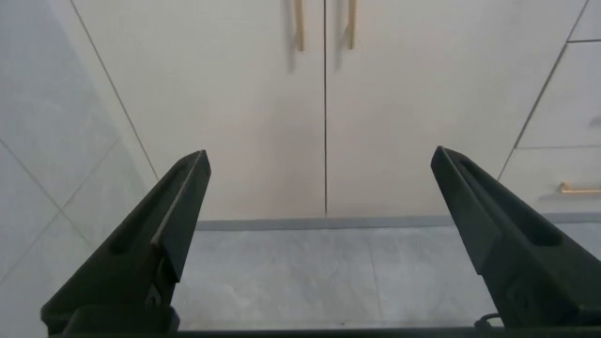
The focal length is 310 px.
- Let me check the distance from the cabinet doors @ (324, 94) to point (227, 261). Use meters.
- About 0.53 meters, straight-line.
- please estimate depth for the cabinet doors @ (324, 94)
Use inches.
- About 22 inches from the camera.
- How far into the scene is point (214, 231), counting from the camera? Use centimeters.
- 91 centimeters, roughly.
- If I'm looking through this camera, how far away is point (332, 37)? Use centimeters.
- I'd say 50 centimeters.
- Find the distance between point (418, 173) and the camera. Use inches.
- 27 inches or so.
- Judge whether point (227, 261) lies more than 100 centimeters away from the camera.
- No.
